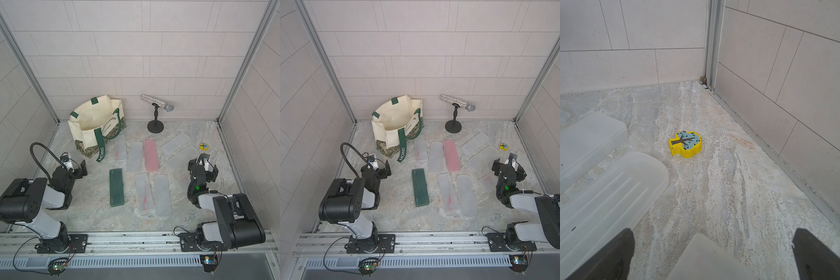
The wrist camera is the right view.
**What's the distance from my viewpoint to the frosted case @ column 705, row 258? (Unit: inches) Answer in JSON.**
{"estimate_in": 6.9}

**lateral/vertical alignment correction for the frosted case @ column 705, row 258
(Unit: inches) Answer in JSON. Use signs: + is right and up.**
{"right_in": -0.4, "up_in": -3.8}

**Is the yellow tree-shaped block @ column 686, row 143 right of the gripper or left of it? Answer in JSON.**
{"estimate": "left"}

